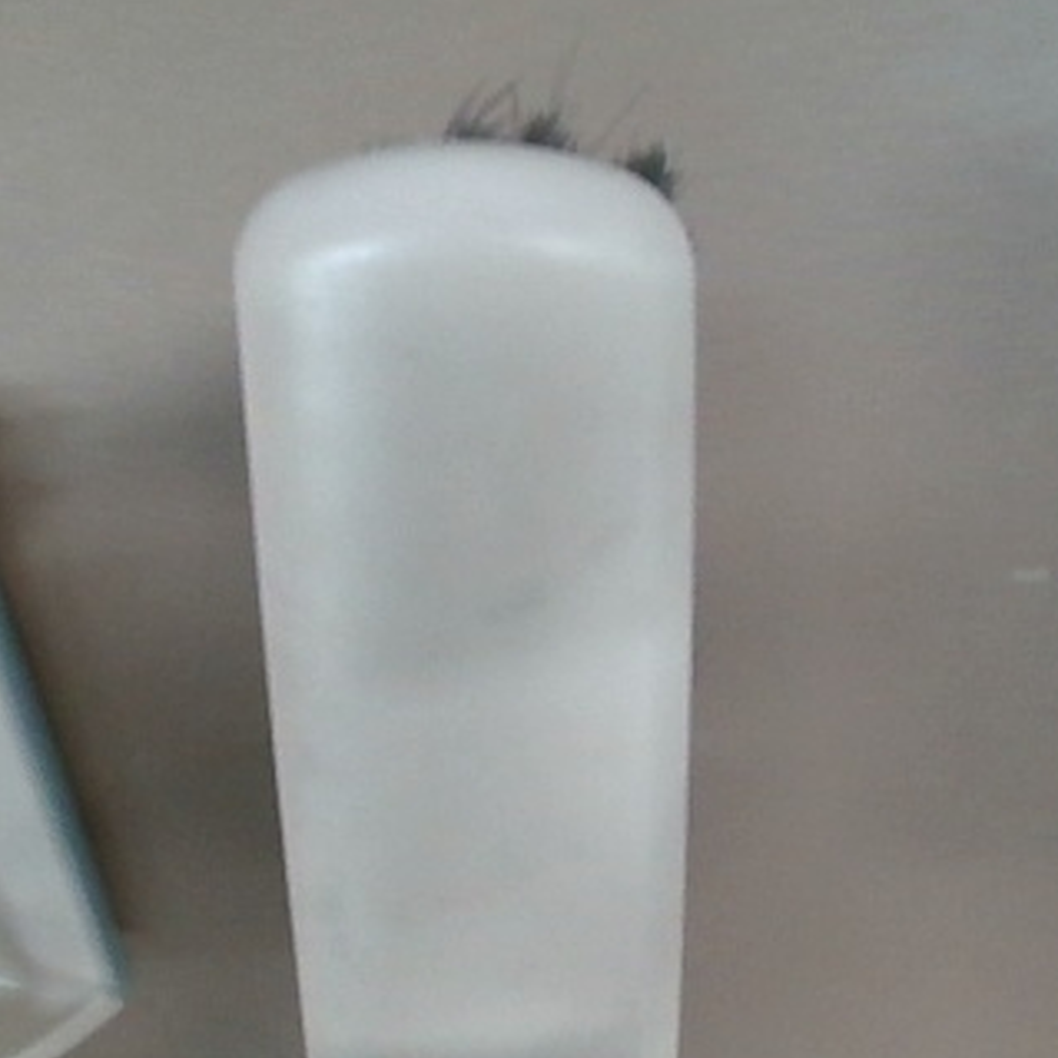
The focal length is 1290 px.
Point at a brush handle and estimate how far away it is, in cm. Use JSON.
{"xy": [462, 313], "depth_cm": 11.2}
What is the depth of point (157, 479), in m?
0.294
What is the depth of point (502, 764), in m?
0.124
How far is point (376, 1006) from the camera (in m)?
0.132
